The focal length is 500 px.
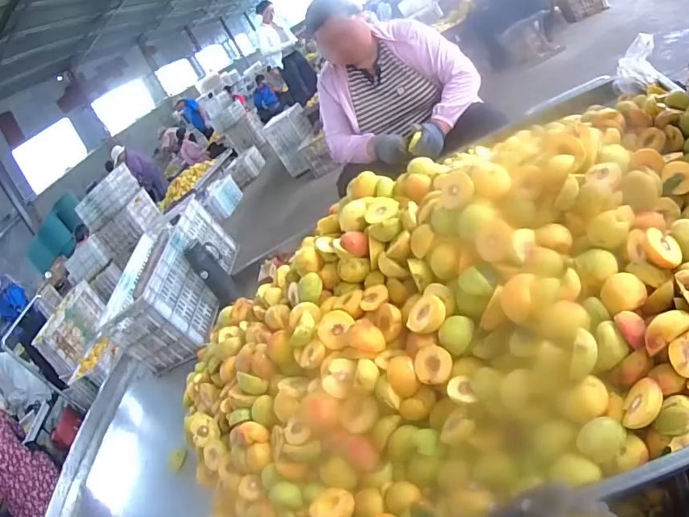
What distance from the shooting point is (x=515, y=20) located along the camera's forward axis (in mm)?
3359

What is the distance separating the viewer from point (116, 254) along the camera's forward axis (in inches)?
162.55

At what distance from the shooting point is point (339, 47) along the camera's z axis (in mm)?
1542

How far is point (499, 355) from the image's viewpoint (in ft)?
2.244

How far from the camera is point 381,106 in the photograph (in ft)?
5.208

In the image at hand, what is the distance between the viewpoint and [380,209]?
0.952 meters

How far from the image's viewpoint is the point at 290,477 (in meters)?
0.777

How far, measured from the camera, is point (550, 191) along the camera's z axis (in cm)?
72.1

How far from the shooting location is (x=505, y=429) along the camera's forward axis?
617 millimetres

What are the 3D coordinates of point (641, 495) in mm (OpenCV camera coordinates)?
(435, 396, 621)
